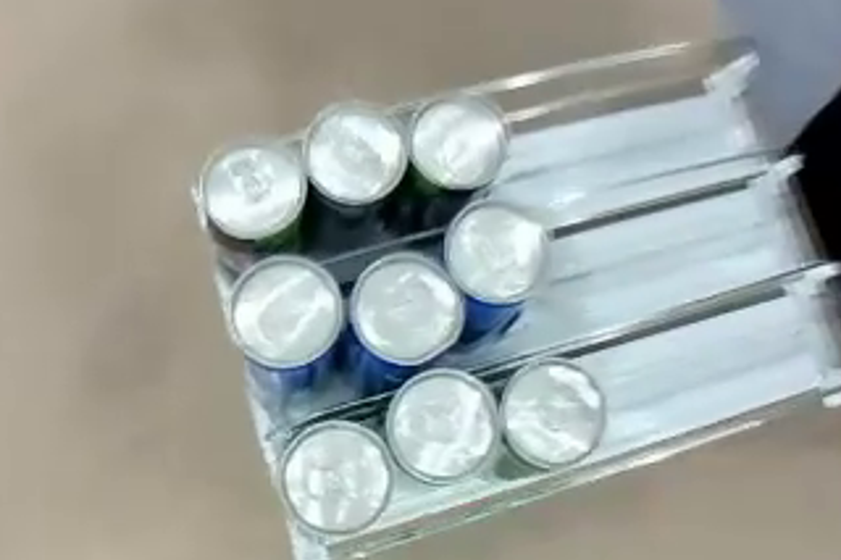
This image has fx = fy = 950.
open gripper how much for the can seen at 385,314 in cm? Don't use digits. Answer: six centimetres
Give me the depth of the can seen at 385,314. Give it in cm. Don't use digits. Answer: forty-three centimetres
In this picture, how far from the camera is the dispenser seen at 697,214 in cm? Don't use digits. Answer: sixty centimetres
